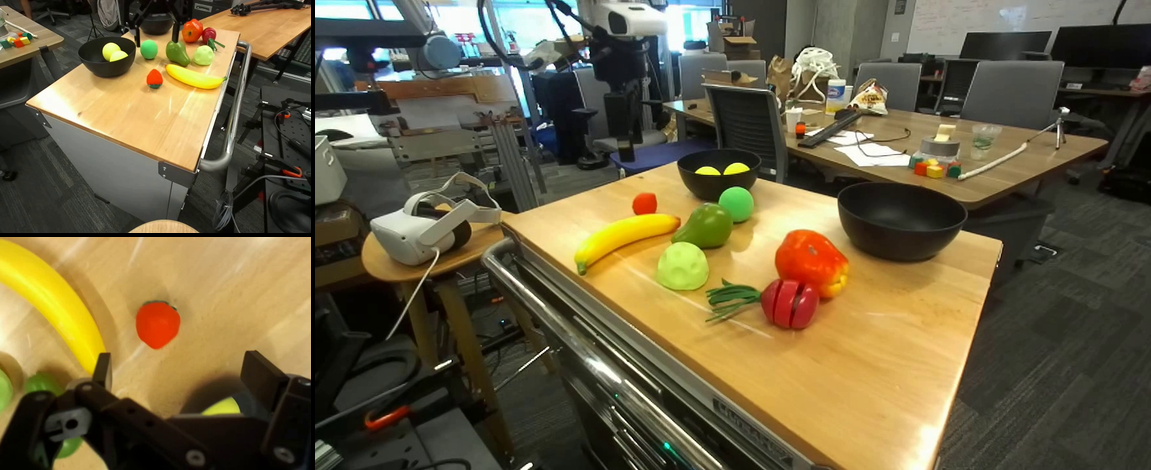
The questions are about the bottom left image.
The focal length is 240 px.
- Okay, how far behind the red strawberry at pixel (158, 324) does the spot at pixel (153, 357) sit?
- approximately 4.9 centimeters
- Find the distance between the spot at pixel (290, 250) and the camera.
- approximately 26.2 centimeters
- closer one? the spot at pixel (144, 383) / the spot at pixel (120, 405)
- the spot at pixel (120, 405)
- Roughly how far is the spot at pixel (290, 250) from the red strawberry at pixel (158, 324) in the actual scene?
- approximately 16.4 centimeters
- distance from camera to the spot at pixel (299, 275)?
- approximately 27.3 centimeters
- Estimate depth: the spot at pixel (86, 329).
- approximately 23.3 centimeters
